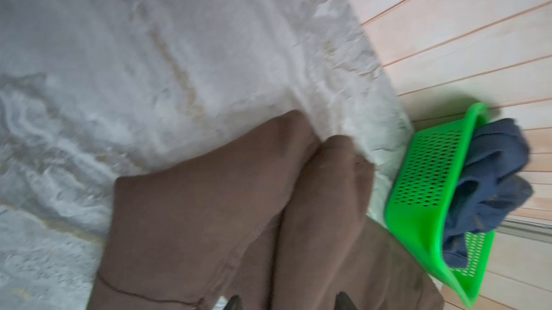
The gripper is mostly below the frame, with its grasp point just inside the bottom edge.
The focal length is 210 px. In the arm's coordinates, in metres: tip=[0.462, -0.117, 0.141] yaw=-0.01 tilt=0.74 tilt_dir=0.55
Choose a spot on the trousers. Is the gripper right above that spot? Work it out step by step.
Trousers: pixel (202, 212)
Spot straight below the gripper: (210, 241)
Gap right in the image: about -0.007 m
Gap up in the image: about 0.025 m
Image right, in the arm's axes = (cos(yaw), sin(yaw)) = (cos(-0.01), sin(-0.01)) = (1.000, -0.010)
Image up, in the arm's axes = (-sin(yaw), cos(yaw)) = (0.010, 1.000)
Move = gap right * image right + gap up * image up = -0.007 * (1.000, -0.010) + 0.025 * (0.010, 1.000) = (-0.007, 0.025) m
New position = tip + move = (0.462, -0.117) + (-0.007, 0.025) = (0.455, -0.092) m
Distance to move = sqrt((-0.007)^2 + 0.025^2) = 0.026 m
Lined up (within 0.02 m)? 0.026 >= 0.02, so no
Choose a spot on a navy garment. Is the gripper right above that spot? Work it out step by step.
Navy garment: pixel (492, 180)
Spot straight below the gripper: (210, 241)
Gap right in the image: about 0.348 m
Gap up in the image: about 0.038 m
Image right, in the arm's axes = (cos(yaw), sin(yaw)) = (cos(-0.01), sin(-0.01)) = (1.000, -0.010)
Image up, in the arm's axes = (-sin(yaw), cos(yaw)) = (0.010, 1.000)
Move = gap right * image right + gap up * image up = 0.348 * (1.000, -0.010) + 0.038 * (0.010, 1.000) = (0.348, 0.035) m
New position = tip + move = (0.462, -0.117) + (0.348, 0.035) = (0.810, -0.082) m
Distance to move = sqrt(0.348^2 + 0.035^2) = 0.350 m
Lined up (within 0.02 m)? 0.350 >= 0.02, so no
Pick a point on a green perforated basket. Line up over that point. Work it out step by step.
Green perforated basket: pixel (423, 173)
Spot straight below the gripper: (210, 241)
Gap right in the image: about 0.328 m
Gap up in the image: about 0.045 m
Image right, in the arm's axes = (cos(yaw), sin(yaw)) = (cos(-0.01), sin(-0.01)) = (1.000, -0.010)
Image up, in the arm's axes = (-sin(yaw), cos(yaw)) = (0.010, 1.000)
Move = gap right * image right + gap up * image up = 0.328 * (1.000, -0.010) + 0.045 * (0.010, 1.000) = (0.328, 0.042) m
New position = tip + move = (0.462, -0.117) + (0.328, 0.042) = (0.790, -0.075) m
Distance to move = sqrt(0.328^2 + 0.042^2) = 0.331 m
Already lined up (within 0.02 m)? 0.331 >= 0.02, so no
